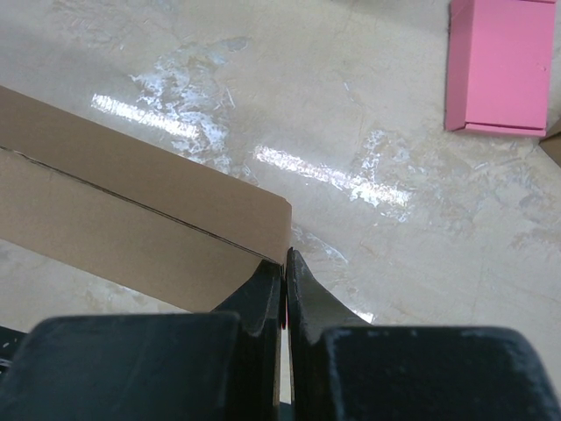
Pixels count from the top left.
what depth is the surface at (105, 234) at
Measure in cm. 15.4 cm.
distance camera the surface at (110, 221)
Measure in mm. 153 mm.
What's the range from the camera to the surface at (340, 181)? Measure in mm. 343 mm.
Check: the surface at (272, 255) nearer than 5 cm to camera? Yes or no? No.
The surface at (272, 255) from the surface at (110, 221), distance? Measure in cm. 7.8 cm.
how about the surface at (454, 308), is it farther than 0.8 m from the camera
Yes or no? No.
